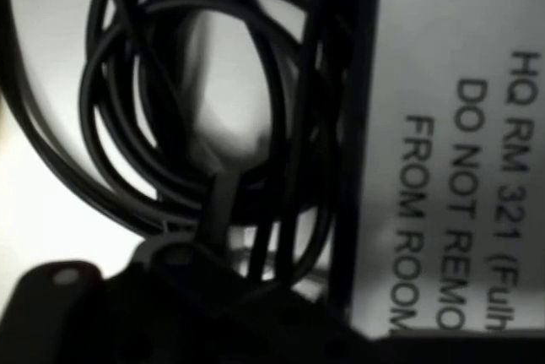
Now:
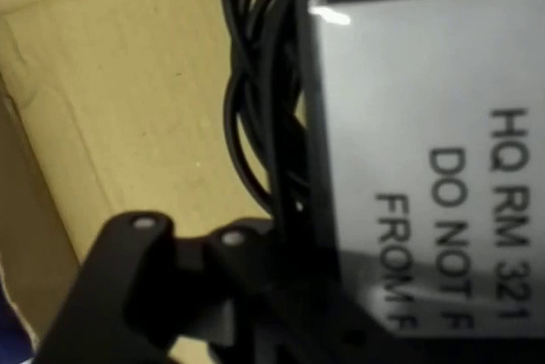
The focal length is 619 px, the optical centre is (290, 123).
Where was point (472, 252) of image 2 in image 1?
moved
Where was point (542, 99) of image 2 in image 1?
moved
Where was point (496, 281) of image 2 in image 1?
moved
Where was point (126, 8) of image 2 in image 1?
out of view
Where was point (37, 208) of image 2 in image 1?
out of view
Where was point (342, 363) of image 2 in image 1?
on the gripper
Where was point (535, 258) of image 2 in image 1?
moved
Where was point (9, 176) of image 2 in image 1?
out of view
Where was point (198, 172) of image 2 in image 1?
out of view
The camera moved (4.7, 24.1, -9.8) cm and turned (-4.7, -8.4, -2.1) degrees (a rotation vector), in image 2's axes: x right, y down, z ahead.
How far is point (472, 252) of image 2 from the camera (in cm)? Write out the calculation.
Match in image 1: it moved, so can't triangulate
Depth ≈ 11.4 cm
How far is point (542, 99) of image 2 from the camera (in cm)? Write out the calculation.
Match in image 1: it moved, so can't triangulate
Depth ≈ 10.4 cm
